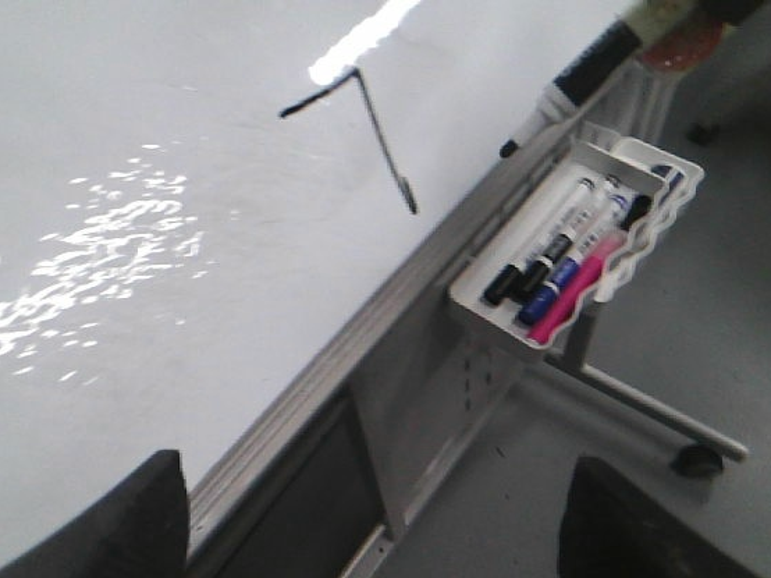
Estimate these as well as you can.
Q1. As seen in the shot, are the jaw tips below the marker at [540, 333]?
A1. yes

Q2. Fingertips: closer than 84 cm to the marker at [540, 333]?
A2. yes

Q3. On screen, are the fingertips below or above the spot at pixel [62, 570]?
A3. above

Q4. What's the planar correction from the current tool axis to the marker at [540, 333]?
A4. right 12.1 cm and down 11.5 cm

